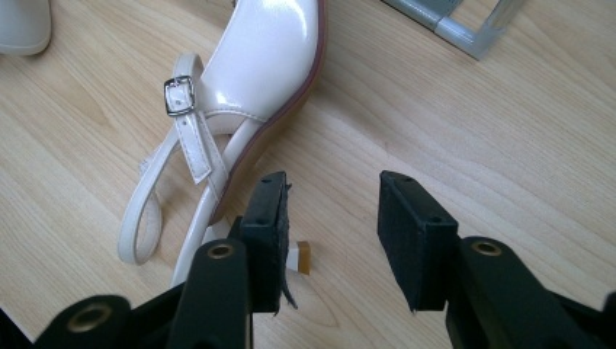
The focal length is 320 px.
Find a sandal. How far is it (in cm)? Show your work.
Location: (236, 98)
Opposite edges: (166, 96), (261, 152)
Apparent span = √((261 - 166)² + (152 - 96)²) = 110 px
Physical span ≈ 5.0 cm
Distance = focal length × physical span / apparent span = 320 × 5.0 / 110 = 14.5 cm
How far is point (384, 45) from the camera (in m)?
0.213
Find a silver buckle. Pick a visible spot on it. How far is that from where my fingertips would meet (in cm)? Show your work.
Where the fingertips would meet: pixel (332, 192), depth ≈ 11.2 cm
Silver buckle: pixel (177, 85), depth ≈ 12.9 cm
Ahead = object depth - fingertip depth = 12.9 - 11.2 = 1.7 cm
Right of the fingertips ≈ -6.2 cm
Down from the fingertips ≈ -4.3 cm
Straight-line distance = √(ahead² + right² + down²) = √(1.7² + (-6.2)² + (-4.3)²) = 7.7 cm
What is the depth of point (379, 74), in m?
0.209
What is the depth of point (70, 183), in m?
0.205
